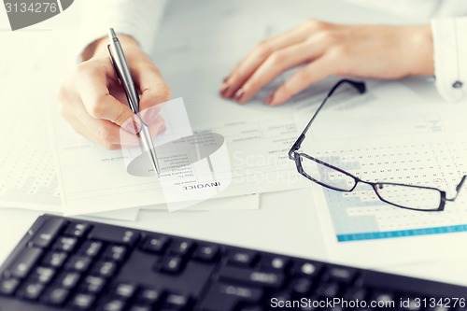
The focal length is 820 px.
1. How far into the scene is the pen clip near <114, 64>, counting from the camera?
The camera's distance to the pen clip near <114, 64> comes out to 67.3 cm.
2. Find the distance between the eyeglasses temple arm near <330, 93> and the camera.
The eyeglasses temple arm near <330, 93> sits 71.0 cm from the camera.
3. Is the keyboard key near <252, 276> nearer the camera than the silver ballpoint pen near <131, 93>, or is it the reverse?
Of the keyboard key near <252, 276> and the silver ballpoint pen near <131, 93>, the shallower in depth is the keyboard key.
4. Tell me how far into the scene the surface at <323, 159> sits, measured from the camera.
Along the camera's viewing axis, the surface at <323, 159> is 64.3 cm out.
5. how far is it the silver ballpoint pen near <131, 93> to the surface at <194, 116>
As the crow flies, the silver ballpoint pen near <131, 93> to the surface at <194, 116> is 6.9 cm.
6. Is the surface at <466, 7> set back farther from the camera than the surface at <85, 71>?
yes
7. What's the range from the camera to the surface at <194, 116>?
The distance from the camera to the surface at <194, 116> is 69.9 cm.
